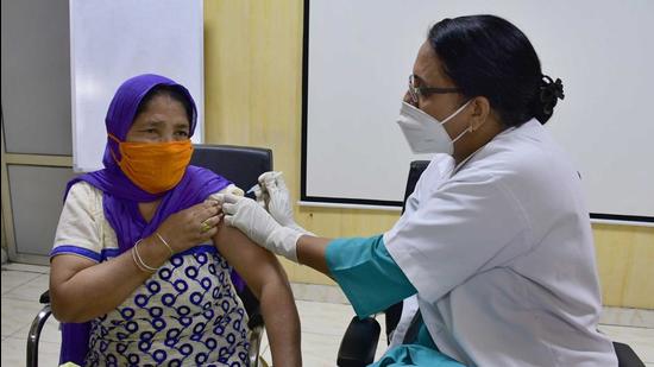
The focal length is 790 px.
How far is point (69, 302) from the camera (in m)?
1.374
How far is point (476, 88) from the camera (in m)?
1.374
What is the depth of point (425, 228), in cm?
136.3
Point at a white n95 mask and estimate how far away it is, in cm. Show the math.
Location: (427, 131)
Opposite edges: (397, 118), (453, 143)
Size in pixels = √((453 - 397)² + (143 - 118)²) = 61 px
Physical size ≈ 11.6 cm
Depth = focal length × physical size / size in pixels = 790 × 11.6 / 61 = 150.2 cm
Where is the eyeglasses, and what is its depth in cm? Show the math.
Location: (426, 89)
Opposite edges: (409, 88), (459, 92)
Size in pixels = √((459 - 409)² + (92 - 88)²) = 50 px
Physical size ≈ 9.3 cm
Depth = focal length × physical size / size in pixels = 790 × 9.3 / 50 = 146.9 cm
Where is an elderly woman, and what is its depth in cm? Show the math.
Location: (159, 248)
Opposite edges: (117, 92), (193, 365)
Size in pixels = √((193 - 117)² + (365 - 92)²) = 283 px
Physical size ≈ 52.4 cm
Depth = focal length × physical size / size in pixels = 790 × 52.4 / 283 = 146.3 cm
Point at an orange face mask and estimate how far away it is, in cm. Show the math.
Location: (153, 163)
Opposite edges: (114, 159), (188, 164)
Size in pixels = √((188 - 114)² + (164 - 159)²) = 74 px
Physical size ≈ 13.6 cm
Depth = focal length × physical size / size in pixels = 790 × 13.6 / 74 = 145.2 cm
